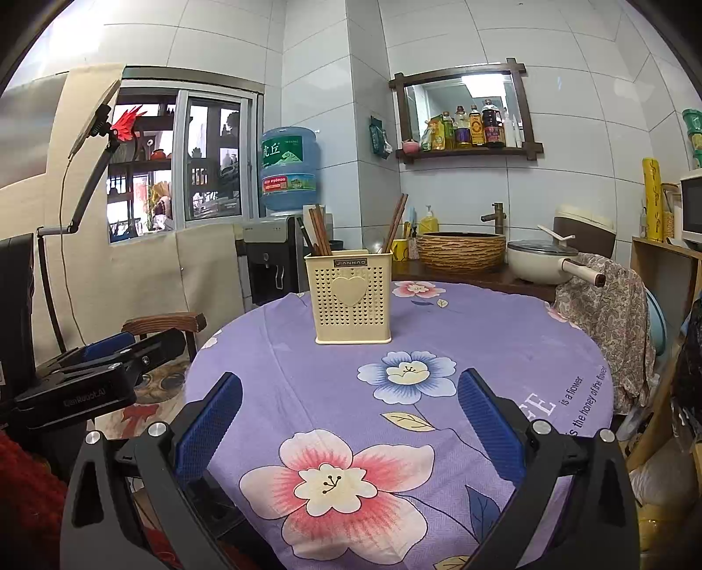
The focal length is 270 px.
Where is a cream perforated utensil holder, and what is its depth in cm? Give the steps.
Location: (349, 298)
Endpoints: (311, 297), (388, 296)
Size in the image = √((388 − 311)² + (297 − 296)²) = 77 px
Physical size ≈ 12.8 cm
Depth = focal length × physical size ÷ size in the image = 270 × 12.8 ÷ 77 = 44.9 cm
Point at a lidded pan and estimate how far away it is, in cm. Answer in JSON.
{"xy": [544, 261], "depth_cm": 68.5}
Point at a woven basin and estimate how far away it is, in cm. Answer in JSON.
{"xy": [461, 252], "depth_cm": 89.8}
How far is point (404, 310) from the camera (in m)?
0.61
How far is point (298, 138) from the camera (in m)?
1.00
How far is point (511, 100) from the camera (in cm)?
89.1
